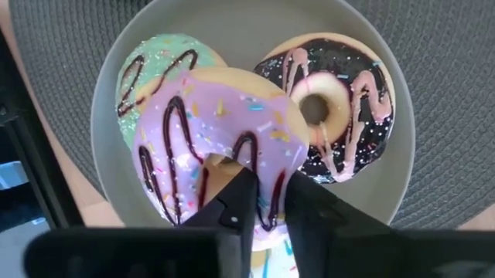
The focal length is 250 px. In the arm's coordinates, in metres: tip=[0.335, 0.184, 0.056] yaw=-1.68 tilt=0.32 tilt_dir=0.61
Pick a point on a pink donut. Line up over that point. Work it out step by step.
Pink donut: pixel (220, 147)
Going straight down, the gripper lands at: (271, 181)
Gap right in the image ≈ -0.019 m
Gap up in the image ≈ 0.017 m
Image right, in the arm's axes = (cos(yaw), sin(yaw)) = (cos(-1.68), sin(-1.68)) = (-0.109, -0.994)
Image up, in the arm's axes = (-sin(yaw), cos(yaw)) = (0.994, -0.109)
Move = gap right * image right + gap up * image up = -0.019 * (-0.109, -0.994) + 0.017 * (0.994, -0.109) = (0.019, 0.017) m
Target = tip + move = (0.335, 0.184) + (0.019, 0.017) = (0.354, 0.201) m
Length of the move = sqrt(0.019^2 + 0.017^2) = 0.025 m
Lined up before the move (within 0.02 m)? 0.025 >= 0.02, so no
